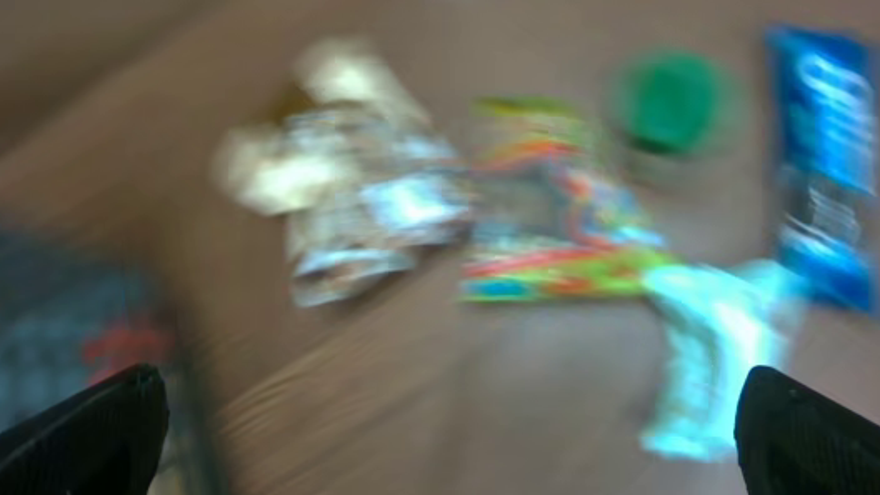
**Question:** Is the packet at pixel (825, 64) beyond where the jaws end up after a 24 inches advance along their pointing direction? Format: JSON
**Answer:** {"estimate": false}

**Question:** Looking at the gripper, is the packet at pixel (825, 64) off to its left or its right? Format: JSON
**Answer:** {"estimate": "right"}

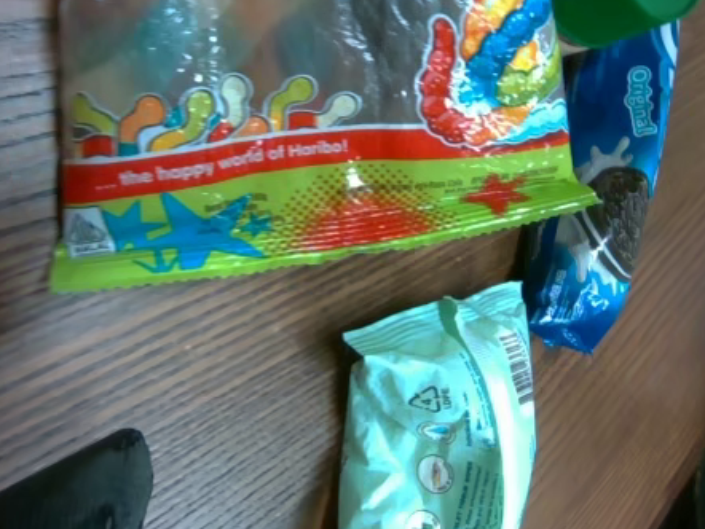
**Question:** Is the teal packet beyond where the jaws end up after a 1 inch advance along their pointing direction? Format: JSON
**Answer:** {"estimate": true}

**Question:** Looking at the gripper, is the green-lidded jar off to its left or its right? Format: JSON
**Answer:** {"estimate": "right"}

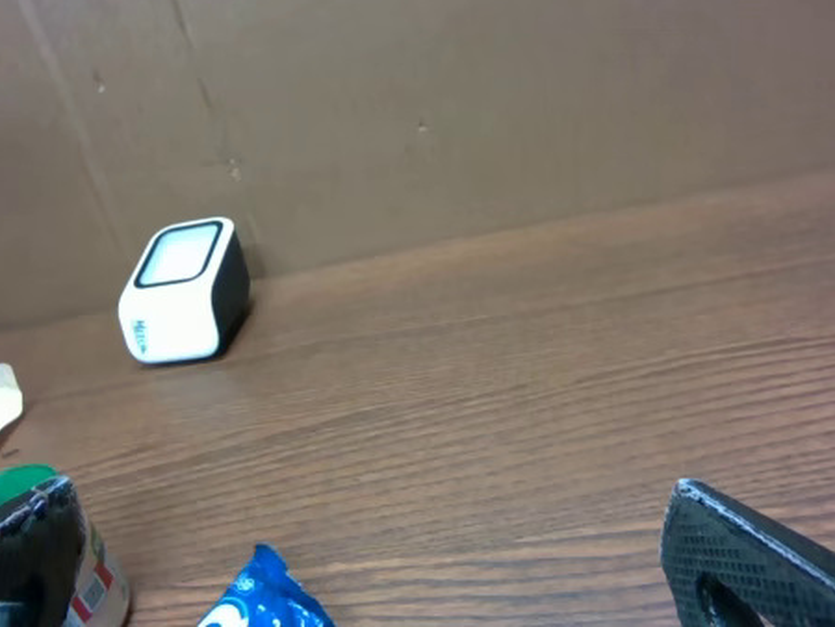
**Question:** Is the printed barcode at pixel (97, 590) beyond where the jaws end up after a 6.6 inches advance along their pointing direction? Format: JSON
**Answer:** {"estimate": false}

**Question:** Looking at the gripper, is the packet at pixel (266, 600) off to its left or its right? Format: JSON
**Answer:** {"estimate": "left"}

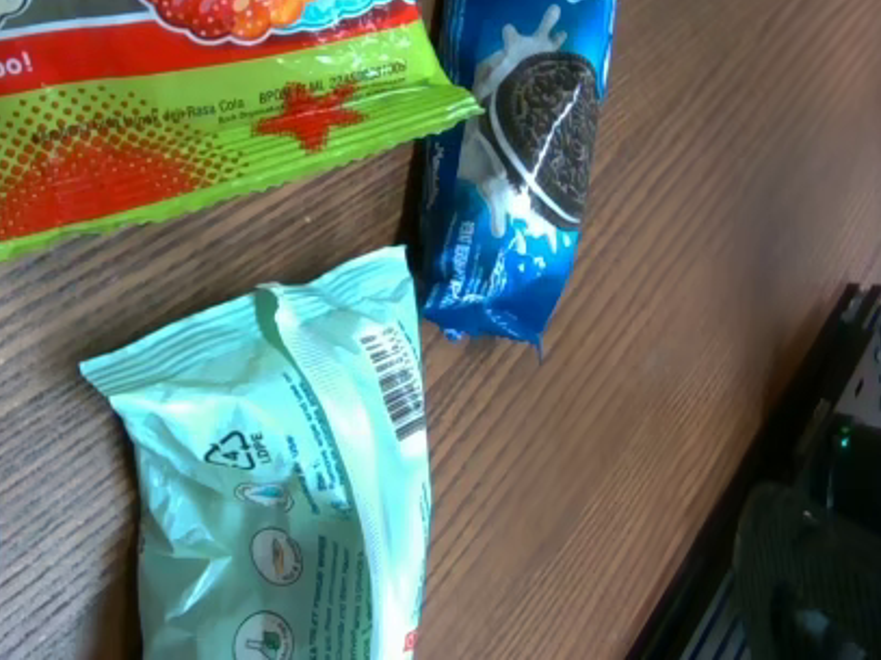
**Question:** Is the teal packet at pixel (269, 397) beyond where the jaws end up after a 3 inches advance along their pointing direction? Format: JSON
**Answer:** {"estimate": false}

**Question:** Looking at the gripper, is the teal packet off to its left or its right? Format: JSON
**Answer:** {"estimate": "left"}

